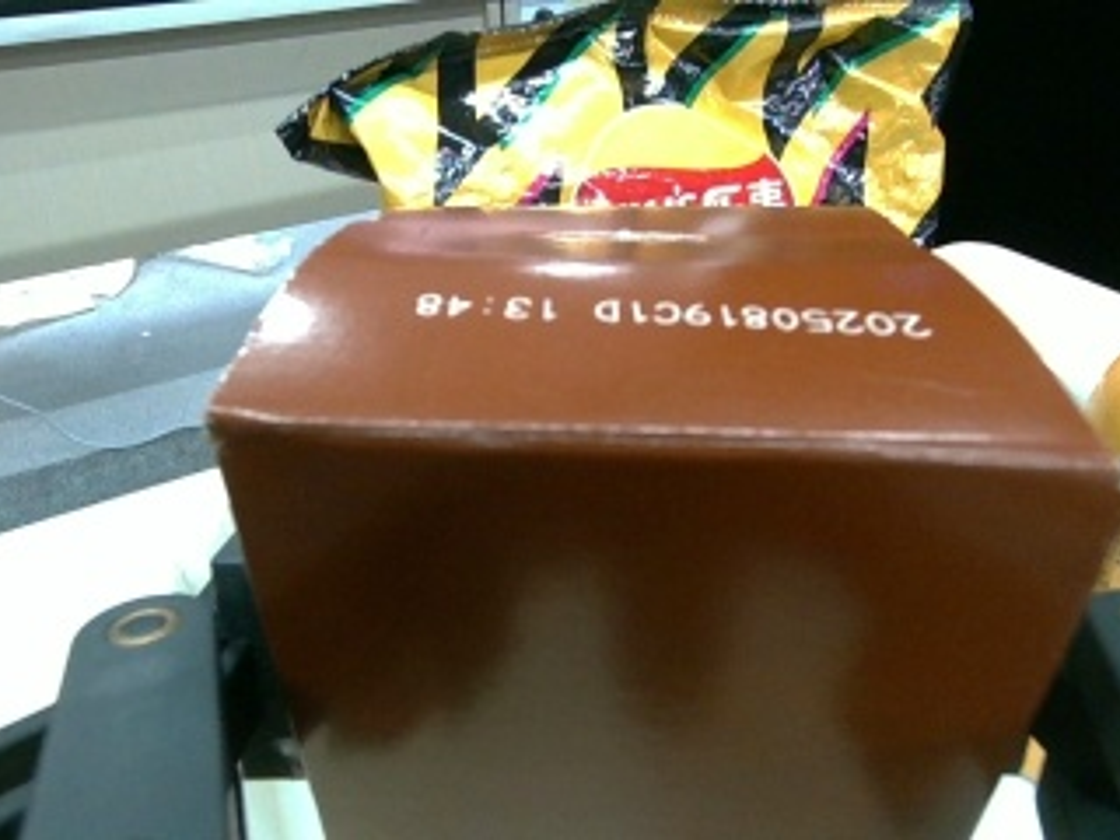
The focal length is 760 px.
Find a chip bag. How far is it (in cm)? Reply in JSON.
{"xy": [712, 103], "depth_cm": 18.5}
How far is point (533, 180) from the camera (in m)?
0.166
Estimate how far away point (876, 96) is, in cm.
18.8
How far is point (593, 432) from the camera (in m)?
0.054
